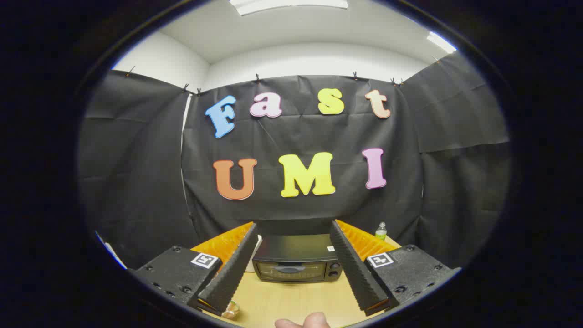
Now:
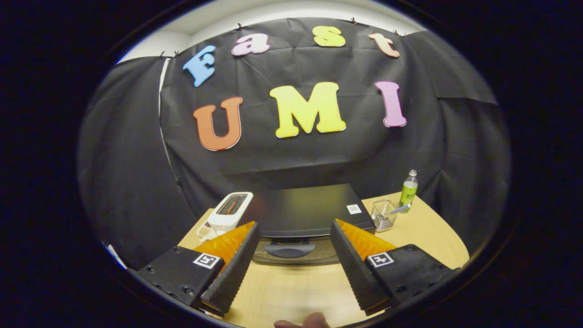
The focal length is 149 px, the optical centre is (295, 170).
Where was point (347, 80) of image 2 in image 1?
[340, 149]
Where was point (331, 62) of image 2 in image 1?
[329, 131]
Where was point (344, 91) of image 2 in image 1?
[336, 160]
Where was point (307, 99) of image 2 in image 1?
[307, 167]
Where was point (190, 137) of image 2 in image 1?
[208, 182]
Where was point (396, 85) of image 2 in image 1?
[380, 151]
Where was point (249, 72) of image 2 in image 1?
[263, 136]
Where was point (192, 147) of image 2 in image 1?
[209, 191]
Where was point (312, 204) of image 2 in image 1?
[305, 247]
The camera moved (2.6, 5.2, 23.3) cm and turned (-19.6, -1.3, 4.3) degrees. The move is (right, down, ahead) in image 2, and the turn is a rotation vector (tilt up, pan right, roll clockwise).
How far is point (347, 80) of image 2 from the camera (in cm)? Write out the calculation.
Match in image 1: (340, 149)
Lens distortion: too large to triangulate
Estimated depth ≈ 62.2 cm
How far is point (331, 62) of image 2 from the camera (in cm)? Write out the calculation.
Match in image 1: (329, 131)
Lens distortion: too large to triangulate
Estimated depth ≈ 59.7 cm
